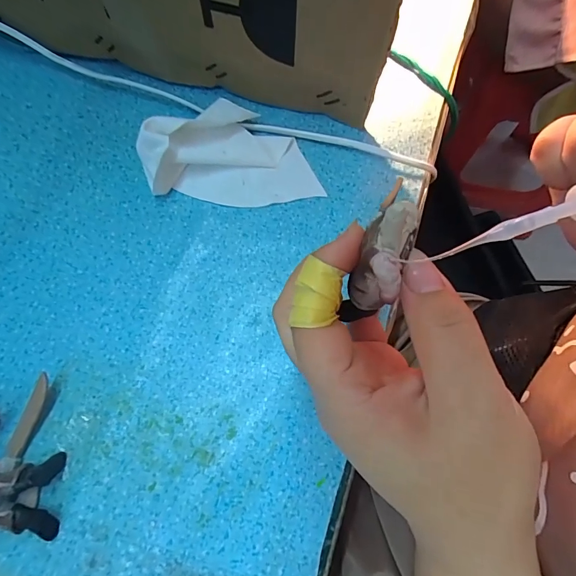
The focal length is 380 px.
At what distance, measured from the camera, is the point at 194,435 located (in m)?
0.213

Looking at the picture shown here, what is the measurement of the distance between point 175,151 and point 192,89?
7.4 cm

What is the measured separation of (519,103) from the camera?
0.805 m

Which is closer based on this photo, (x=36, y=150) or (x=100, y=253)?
(x=100, y=253)

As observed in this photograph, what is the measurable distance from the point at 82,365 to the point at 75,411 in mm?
26

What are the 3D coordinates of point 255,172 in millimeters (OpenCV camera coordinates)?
(-23, -81, 266)

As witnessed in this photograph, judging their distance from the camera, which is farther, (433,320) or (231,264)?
(231,264)

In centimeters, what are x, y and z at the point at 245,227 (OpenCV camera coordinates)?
(-2.8, -4.1, 25.5)

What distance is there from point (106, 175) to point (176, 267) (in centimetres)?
9.0

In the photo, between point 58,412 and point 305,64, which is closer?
point 58,412

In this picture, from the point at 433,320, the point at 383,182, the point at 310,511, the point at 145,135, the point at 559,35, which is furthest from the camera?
the point at 559,35

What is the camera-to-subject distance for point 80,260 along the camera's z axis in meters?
0.246

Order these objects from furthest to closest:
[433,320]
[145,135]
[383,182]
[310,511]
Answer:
[383,182] > [145,135] > [310,511] > [433,320]

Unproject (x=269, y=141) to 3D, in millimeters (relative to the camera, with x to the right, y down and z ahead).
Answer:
(-13, -104, 270)

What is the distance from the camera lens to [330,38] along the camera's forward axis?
0.218 metres

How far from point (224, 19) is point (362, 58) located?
85 millimetres

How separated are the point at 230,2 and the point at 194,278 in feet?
0.523

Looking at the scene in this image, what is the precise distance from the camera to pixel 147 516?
199mm

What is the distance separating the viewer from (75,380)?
8.73 inches

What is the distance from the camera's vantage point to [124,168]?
0.882 feet

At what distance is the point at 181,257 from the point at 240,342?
0.069 meters

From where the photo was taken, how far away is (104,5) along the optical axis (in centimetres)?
24.1

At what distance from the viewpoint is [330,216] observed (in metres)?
0.258
